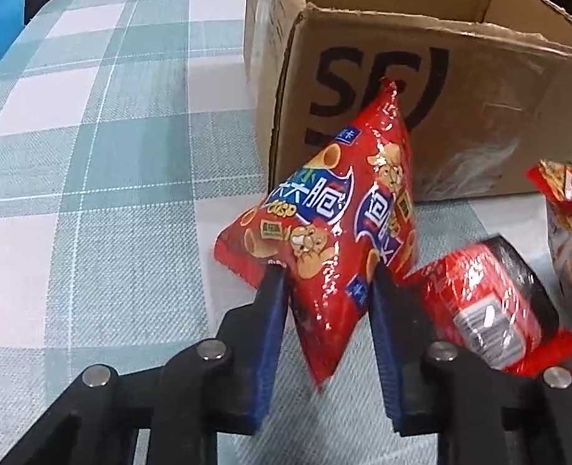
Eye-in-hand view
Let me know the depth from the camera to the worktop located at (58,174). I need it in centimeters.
Close to 24.4cm.
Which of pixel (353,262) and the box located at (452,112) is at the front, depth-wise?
Pixel (353,262) is in front.
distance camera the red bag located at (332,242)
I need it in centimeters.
Around 12.4cm.
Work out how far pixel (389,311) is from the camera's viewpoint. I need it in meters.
Roughly 0.101m from the viewpoint.
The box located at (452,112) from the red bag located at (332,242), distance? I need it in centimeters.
Estimated: 11.7cm.
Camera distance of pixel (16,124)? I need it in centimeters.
It's 27.1cm away.
